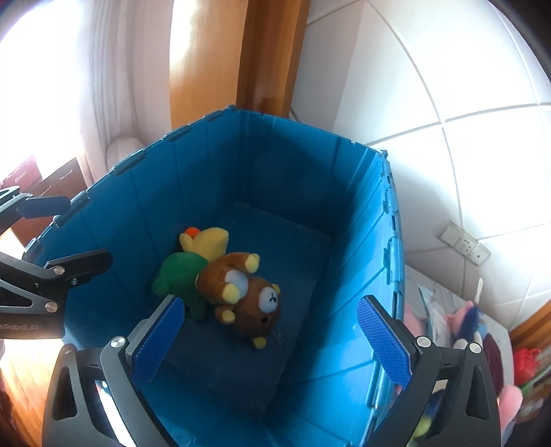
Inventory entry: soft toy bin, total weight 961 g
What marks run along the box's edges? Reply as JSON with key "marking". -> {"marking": "stitching"}
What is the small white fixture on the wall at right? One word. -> Outlet
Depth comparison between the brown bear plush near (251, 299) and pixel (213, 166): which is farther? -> pixel (213, 166)
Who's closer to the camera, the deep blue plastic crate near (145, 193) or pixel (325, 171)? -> the deep blue plastic crate near (145, 193)
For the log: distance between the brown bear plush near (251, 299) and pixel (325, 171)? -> 35.6 cm
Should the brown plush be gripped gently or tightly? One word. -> Gently
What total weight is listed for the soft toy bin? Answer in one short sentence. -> The listed total weight is 961 g.
